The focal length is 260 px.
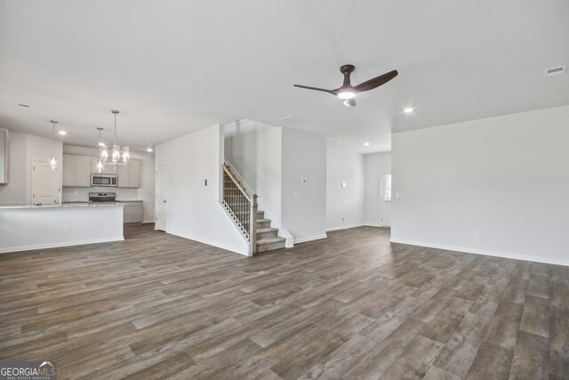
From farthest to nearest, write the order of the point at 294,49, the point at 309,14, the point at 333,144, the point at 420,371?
the point at 333,144
the point at 294,49
the point at 309,14
the point at 420,371

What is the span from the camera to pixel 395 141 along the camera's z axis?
652 cm

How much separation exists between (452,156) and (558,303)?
344 cm

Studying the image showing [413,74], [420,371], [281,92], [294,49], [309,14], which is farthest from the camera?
[281,92]

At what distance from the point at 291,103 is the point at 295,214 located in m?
2.82

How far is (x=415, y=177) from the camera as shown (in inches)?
245

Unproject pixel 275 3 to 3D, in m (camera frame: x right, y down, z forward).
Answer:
(-0.08, -1.52, 2.08)

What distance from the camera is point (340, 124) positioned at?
5.69 meters

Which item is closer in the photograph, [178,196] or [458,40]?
[458,40]

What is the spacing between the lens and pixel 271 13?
2211 mm

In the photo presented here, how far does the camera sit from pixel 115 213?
643 cm

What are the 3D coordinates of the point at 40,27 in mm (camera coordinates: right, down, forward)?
(-2303, -1536, 2416)

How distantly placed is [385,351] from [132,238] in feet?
21.9

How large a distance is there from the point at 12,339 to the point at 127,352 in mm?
1064

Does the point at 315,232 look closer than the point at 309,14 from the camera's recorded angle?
No

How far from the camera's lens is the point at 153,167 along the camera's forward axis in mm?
10102

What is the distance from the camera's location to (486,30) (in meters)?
2.39

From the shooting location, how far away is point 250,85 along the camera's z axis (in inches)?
146

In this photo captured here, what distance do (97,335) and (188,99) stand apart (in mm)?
3437

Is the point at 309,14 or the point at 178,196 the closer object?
the point at 309,14

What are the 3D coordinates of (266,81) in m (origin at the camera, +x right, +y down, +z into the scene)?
(-0.25, -1.51, 3.55)

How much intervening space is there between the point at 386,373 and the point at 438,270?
300 centimetres

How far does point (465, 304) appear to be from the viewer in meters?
2.93
